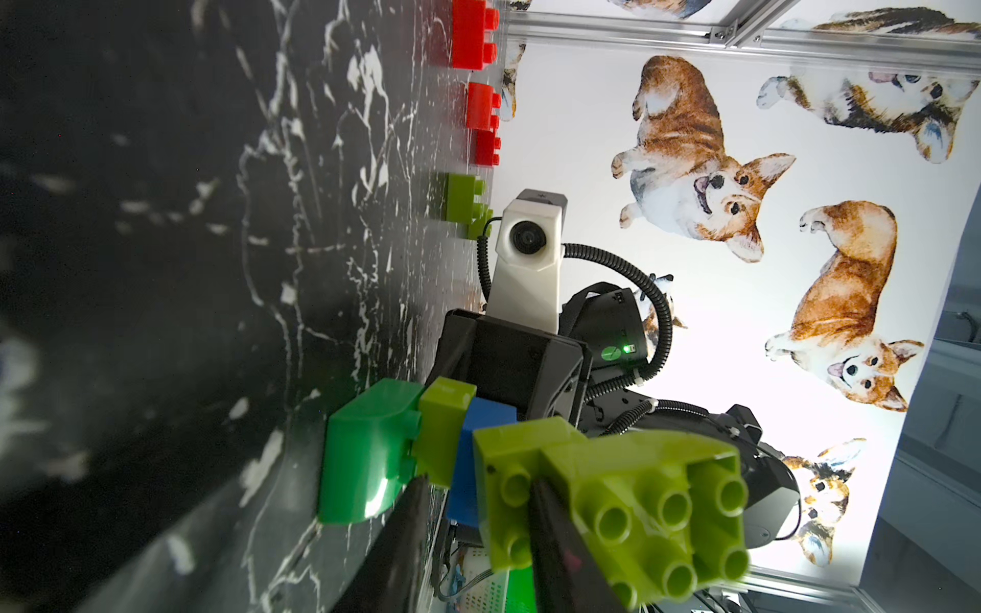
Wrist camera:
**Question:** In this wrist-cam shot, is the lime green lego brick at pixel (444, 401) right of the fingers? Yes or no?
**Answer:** no

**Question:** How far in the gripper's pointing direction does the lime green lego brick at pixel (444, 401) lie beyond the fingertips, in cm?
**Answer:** ~3.5 cm

